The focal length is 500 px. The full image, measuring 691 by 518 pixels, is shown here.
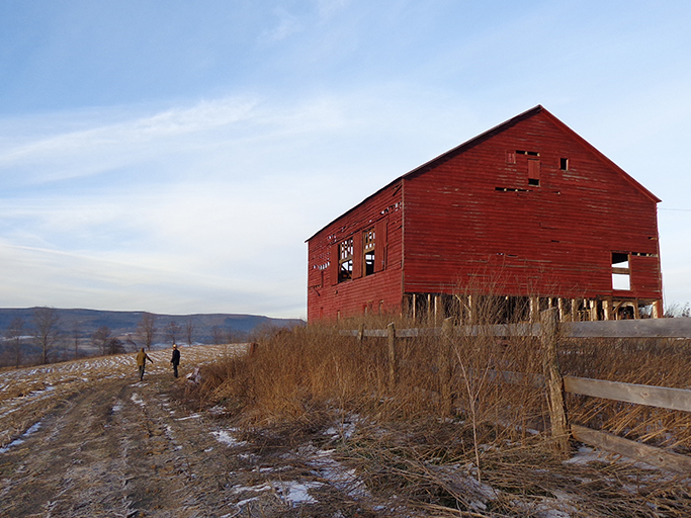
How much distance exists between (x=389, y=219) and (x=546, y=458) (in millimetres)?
16309

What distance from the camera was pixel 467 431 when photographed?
203 inches

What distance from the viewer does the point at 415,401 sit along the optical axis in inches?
251

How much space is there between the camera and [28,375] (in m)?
33.7

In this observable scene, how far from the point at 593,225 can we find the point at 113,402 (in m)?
18.6

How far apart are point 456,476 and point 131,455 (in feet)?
15.7

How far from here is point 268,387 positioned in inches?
363

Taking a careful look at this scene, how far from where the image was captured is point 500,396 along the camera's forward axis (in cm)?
531

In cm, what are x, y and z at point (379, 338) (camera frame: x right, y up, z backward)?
(67, -153, -954)

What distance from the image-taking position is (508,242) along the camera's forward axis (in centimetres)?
1955

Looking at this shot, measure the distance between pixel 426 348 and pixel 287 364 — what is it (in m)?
3.68

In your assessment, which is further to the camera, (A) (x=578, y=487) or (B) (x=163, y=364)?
(B) (x=163, y=364)

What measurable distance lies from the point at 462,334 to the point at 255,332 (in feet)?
31.7

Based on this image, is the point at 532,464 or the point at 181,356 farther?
the point at 181,356

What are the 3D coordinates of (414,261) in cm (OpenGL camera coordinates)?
(264, -10, -1879)

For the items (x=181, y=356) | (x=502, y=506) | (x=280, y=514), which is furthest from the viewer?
(x=181, y=356)

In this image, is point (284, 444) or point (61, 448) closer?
point (284, 444)

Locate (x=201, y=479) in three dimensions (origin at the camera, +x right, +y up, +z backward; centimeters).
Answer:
(-152, -234, -529)

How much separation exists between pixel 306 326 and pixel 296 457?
30.0 feet

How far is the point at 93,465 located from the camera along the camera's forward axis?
6.38 m

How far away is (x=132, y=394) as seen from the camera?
15.7 m

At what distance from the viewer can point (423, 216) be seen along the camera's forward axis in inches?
751

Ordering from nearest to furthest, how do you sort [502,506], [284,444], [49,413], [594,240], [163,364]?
1. [502,506]
2. [284,444]
3. [49,413]
4. [594,240]
5. [163,364]
